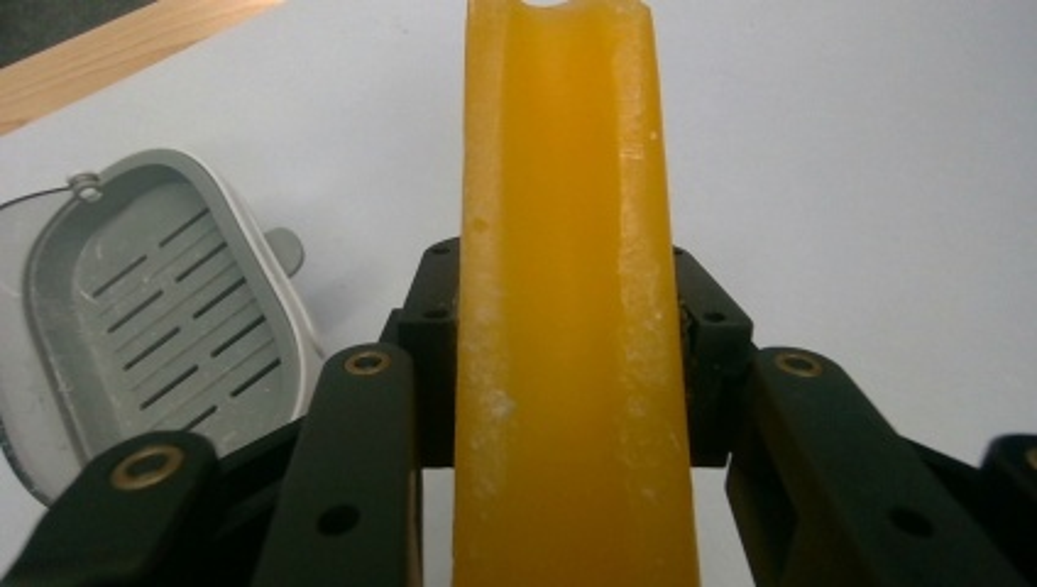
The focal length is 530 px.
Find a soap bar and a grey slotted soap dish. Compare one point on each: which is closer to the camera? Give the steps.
Soap bar: at (573, 517), depth ~ 6.9 cm
Grey slotted soap dish: at (174, 346), depth ~ 18.3 cm
Depths: 6.9 < 18.3
Answer: soap bar
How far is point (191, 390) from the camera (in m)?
0.178
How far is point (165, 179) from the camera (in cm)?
19.8
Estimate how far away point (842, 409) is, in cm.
6.6
